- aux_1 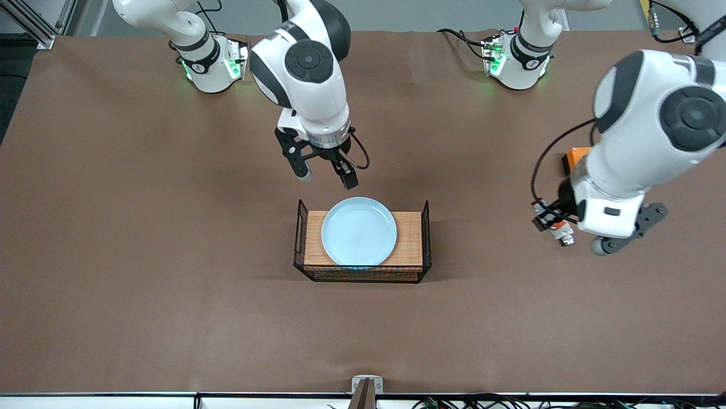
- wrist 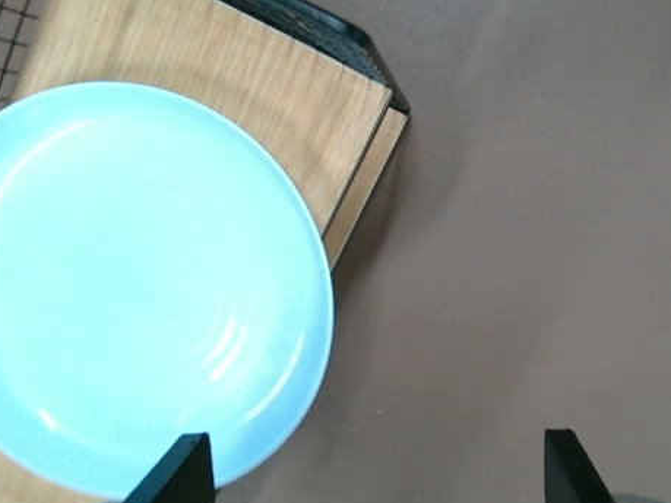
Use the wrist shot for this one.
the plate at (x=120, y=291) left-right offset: left: 11.9 centimetres
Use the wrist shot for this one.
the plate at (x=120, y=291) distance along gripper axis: 8.9 centimetres
